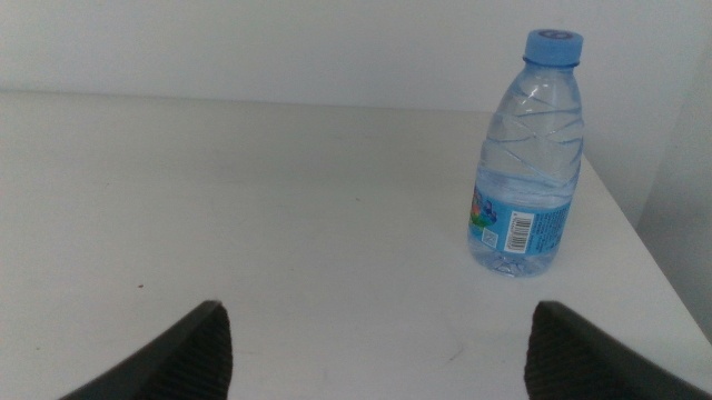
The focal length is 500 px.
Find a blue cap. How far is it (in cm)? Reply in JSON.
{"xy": [552, 50], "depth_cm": 29.0}
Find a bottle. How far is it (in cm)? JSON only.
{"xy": [532, 146], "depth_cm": 31.5}
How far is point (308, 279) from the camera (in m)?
0.358
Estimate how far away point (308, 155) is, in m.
0.520
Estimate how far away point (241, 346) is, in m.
0.307
